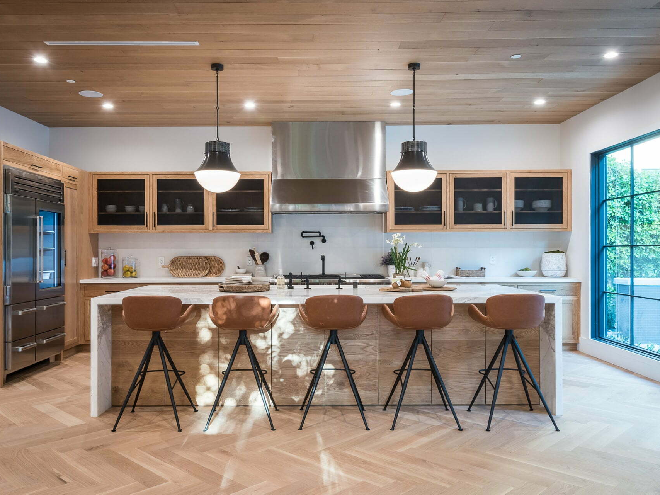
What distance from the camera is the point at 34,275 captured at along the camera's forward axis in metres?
4.32

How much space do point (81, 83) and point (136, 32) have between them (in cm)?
131

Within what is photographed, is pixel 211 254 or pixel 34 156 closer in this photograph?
pixel 34 156

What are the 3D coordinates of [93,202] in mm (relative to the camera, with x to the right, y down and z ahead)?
(-2667, -510, 5376)

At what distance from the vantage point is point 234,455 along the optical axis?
2579 mm

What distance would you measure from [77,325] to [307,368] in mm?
3105

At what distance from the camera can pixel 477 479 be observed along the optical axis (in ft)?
7.50

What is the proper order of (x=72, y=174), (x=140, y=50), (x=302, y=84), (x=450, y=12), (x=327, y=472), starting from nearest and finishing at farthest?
(x=327, y=472)
(x=450, y=12)
(x=140, y=50)
(x=302, y=84)
(x=72, y=174)

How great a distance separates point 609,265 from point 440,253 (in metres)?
1.79

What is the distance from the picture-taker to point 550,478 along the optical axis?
2282 mm

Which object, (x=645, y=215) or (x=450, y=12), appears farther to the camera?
(x=645, y=215)

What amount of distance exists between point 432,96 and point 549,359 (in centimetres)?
261

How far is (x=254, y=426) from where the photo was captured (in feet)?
9.76

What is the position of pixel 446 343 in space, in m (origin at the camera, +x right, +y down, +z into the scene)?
(0.82, 0.68, 3.30)

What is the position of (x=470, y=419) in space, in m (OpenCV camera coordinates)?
(0.92, 1.13, 3.06)

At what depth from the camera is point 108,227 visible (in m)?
5.37

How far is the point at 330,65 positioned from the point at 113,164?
3285mm

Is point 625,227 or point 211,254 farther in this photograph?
point 211,254

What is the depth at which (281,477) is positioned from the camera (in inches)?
91.9

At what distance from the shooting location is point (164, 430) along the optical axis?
9.66 feet

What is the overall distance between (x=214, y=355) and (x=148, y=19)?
2.22m

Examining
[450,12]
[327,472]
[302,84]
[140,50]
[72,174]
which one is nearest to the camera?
[327,472]

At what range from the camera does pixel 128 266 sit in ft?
18.3
